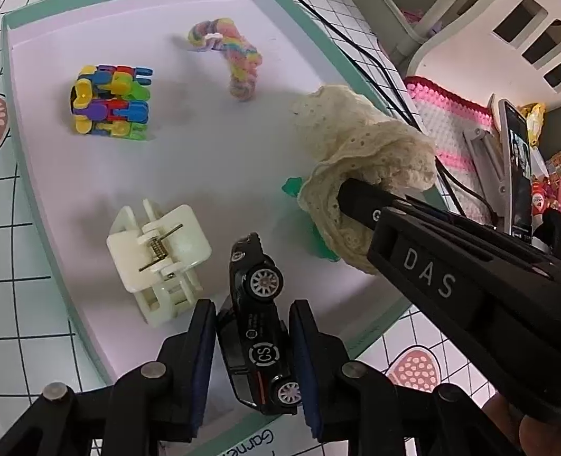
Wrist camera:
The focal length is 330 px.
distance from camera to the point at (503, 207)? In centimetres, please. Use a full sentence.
The point at (503, 207) lies at roughly 30.8 cm from the camera.
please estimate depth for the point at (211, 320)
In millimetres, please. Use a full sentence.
The point at (211, 320) is at a depth of 107 mm.
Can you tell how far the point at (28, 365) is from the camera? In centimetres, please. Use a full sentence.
The point at (28, 365) has a depth from the camera of 10.9 cm.
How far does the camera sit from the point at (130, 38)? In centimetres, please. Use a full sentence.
Measured from the camera, the point at (130, 38) is 18.7 cm away.
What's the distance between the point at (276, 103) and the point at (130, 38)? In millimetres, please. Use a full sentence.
The actual distance between the point at (276, 103) and the point at (130, 38) is close to 119 mm.
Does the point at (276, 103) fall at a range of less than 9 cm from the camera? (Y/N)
N
